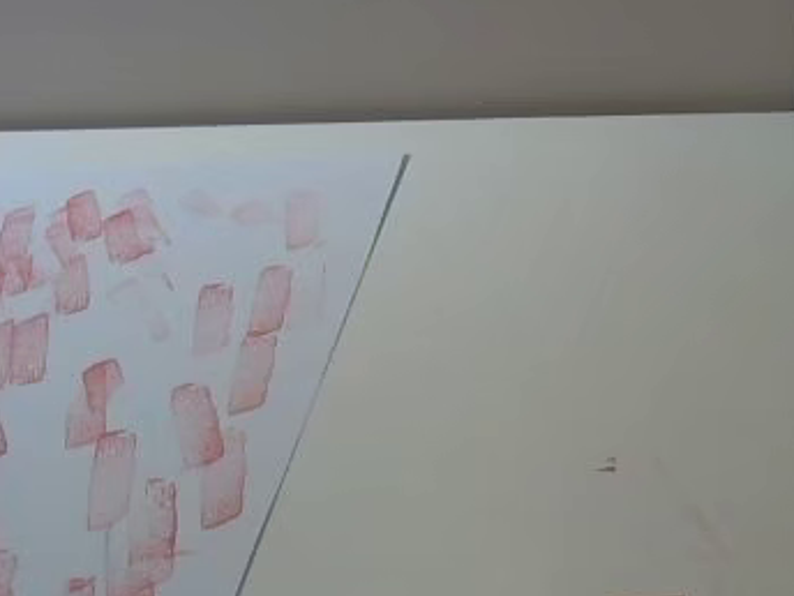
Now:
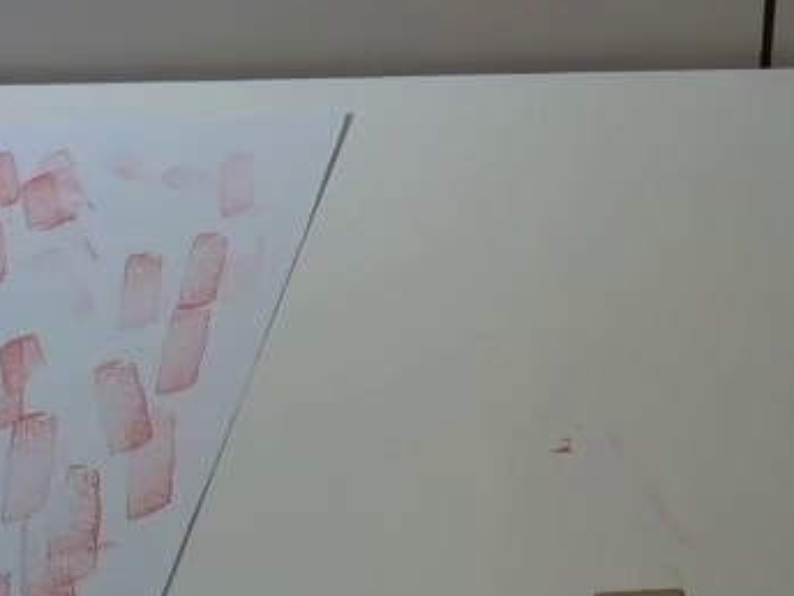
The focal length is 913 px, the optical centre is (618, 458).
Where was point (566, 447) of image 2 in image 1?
[611, 466]
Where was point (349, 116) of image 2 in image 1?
[406, 157]
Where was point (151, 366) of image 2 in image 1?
[222, 388]
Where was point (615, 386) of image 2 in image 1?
[657, 410]
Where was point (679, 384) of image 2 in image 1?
[719, 409]
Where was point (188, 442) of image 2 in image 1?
[257, 459]
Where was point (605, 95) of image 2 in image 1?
[649, 137]
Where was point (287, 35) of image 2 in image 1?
[349, 82]
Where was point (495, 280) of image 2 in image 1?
[544, 310]
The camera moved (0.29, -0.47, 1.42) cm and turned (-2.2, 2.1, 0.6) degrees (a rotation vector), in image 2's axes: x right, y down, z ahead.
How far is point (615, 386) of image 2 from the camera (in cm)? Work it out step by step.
In image 1: (657, 410)
Lens distortion: small
With the camera's turn undone = (657, 410) rotated by (2.2, -2.1, -0.6) degrees = (623, 375)
Parallax in y = 375 - 386 = -11 px
Pixels from centre = 375 - 458 = -83 px
Depth = (focal length · move down - pixels from centre · move ahead) / parallax = (913 · (-0.47) - (-83) · 1.42) / (-11) = (-429.11 - (-117.86)) / (-11) = -311.25 / (-11) = 28.3 cm
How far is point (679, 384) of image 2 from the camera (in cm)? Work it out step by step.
In image 1: (719, 409)
Lens distortion: small
With the camera's turn undone = (719, 409) rotated by (2.2, -2.1, -0.6) degrees = (685, 373)
Parallax in y = 373 - 384 = -11 px
Pixels from centre = 373 - 458 = -85 px
Depth = (focal length · move down - pixels from centre · move ahead) / parallax = (913 · (-0.47) - (-85) · 1.42) / (-11) = (-429.11 - (-120.7)) / (-11) = -308.41 / (-11) = 28.0 cm
